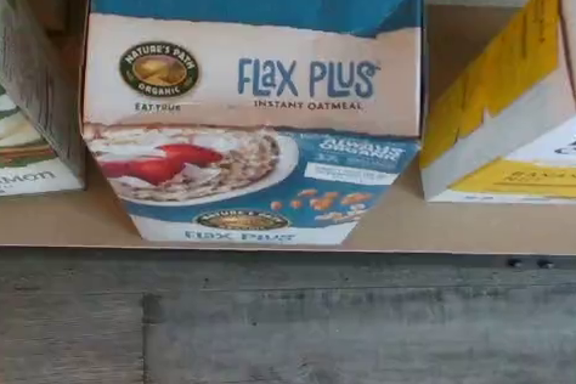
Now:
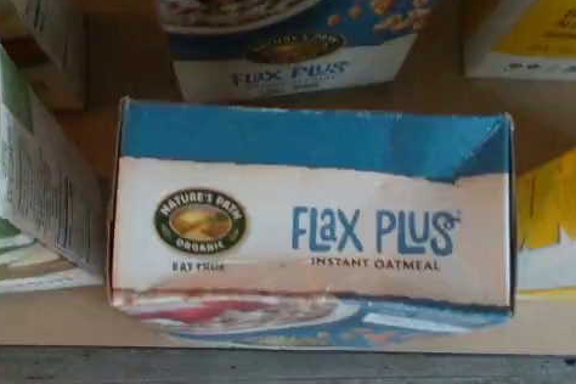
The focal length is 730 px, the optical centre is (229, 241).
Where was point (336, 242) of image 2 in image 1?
[275, 88]
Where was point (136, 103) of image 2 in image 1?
out of view
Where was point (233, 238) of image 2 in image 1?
[188, 85]
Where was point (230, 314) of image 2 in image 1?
[189, 170]
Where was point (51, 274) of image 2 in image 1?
[35, 163]
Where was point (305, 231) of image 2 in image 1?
[249, 79]
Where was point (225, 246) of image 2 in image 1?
[180, 90]
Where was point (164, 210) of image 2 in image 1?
[128, 59]
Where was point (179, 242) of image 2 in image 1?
[141, 86]
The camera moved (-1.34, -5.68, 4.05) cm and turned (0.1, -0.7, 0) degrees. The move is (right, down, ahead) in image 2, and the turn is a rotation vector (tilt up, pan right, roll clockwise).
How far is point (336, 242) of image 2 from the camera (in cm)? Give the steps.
In image 1: (275, 88)
Lens distortion: small
Without the rotation = (275, 88) rotated by (-0.1, 0.7, 0) degrees = (284, 89)
Parallax in y = 89 - 242 = -153 px
Pixels from centre = 89 - 241 = -152 px
Depth = (focal length * move down - pixels from centre * move ahead) / parallax = (730 * (-5.68) - (-152) * 4.05) / (-153) = (-4146.4 - (-615.6)) / (-153) = -3530.8 / (-153) = 23.1 cm
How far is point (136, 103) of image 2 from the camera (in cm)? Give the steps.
In image 1: out of view, so can't triangulate
Depth by eye ~ 23.4 cm
